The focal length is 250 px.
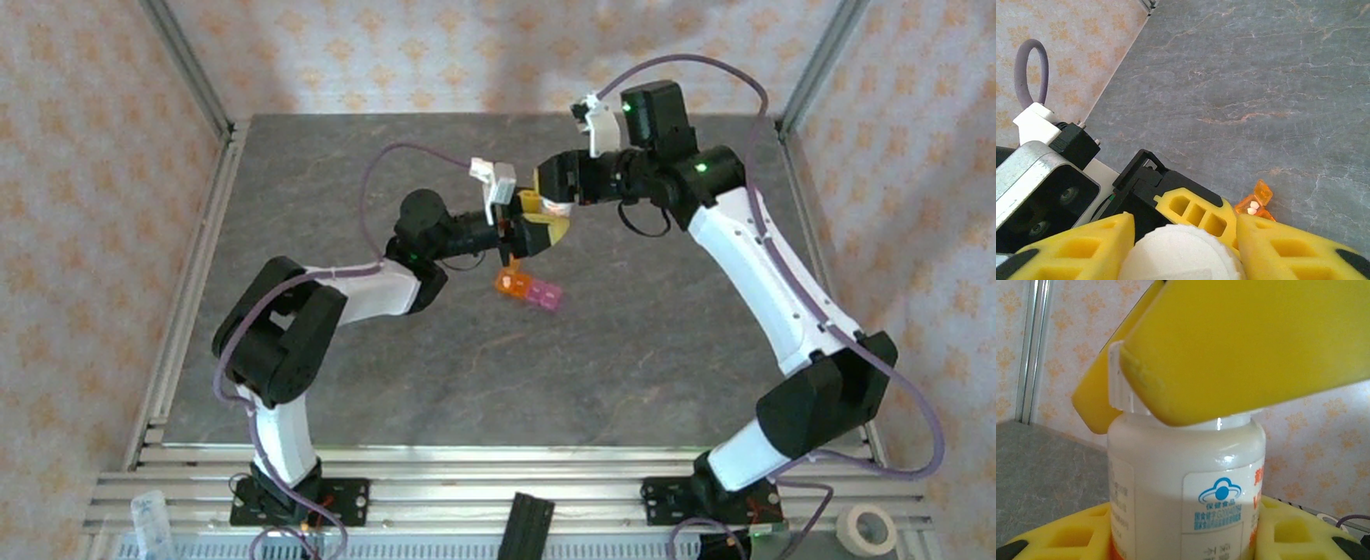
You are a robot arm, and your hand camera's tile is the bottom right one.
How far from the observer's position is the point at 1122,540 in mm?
63

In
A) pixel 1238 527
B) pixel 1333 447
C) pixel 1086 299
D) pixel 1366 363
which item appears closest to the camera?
pixel 1366 363

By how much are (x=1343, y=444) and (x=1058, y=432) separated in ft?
2.505

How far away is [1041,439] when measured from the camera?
593 mm

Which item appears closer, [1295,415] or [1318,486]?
[1295,415]

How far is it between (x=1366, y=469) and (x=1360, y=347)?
0.765 metres

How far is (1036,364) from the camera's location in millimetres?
627

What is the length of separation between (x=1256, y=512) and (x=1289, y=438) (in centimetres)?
62.2

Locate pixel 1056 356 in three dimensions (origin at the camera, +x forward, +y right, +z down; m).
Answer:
(0.633, -0.330, -0.168)

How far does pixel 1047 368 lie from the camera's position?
2.113ft

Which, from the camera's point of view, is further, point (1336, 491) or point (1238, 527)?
point (1336, 491)

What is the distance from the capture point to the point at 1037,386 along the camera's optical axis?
654 millimetres

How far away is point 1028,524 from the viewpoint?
36.1 centimetres

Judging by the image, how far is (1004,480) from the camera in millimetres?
430

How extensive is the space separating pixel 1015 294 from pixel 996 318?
0.071m

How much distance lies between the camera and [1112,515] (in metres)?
0.065

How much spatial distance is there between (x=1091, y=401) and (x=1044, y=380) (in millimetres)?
682

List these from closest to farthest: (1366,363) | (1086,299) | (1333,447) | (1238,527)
(1366,363), (1238,527), (1086,299), (1333,447)

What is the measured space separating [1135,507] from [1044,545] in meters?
0.026

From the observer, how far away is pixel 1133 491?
0.187 ft

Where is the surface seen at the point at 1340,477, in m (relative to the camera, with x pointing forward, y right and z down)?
(0.646, 0.415, 0.152)

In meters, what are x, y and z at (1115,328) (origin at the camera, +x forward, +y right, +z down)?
(0.601, -0.168, -0.225)

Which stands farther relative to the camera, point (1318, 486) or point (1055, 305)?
point (1318, 486)
